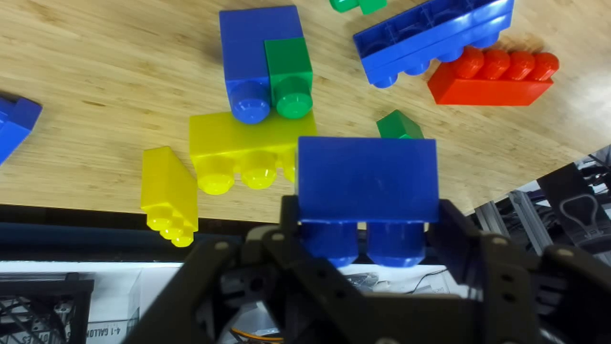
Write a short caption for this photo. A robot gripper holds a toy block near colorful bricks scattered on a wooden table.
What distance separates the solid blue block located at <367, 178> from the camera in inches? It's roughly 6.1 inches from the lens.
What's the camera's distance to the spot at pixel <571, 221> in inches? About 28.9 inches from the camera.
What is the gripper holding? A blue toy block
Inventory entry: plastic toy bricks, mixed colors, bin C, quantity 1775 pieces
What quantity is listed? 1775 pieces
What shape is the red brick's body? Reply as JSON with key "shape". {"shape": "rectangular"}
